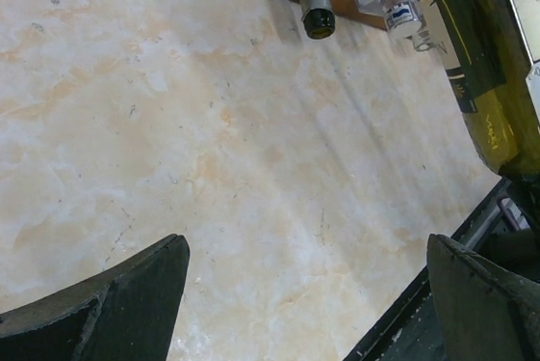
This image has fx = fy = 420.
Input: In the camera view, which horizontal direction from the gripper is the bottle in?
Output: right
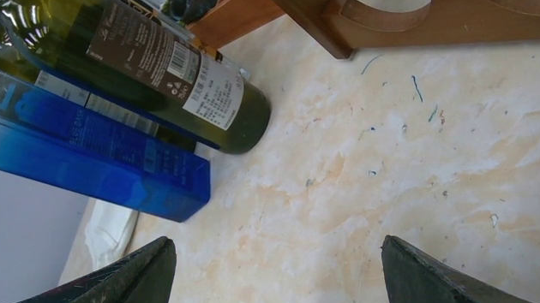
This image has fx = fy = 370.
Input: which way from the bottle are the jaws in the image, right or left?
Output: right
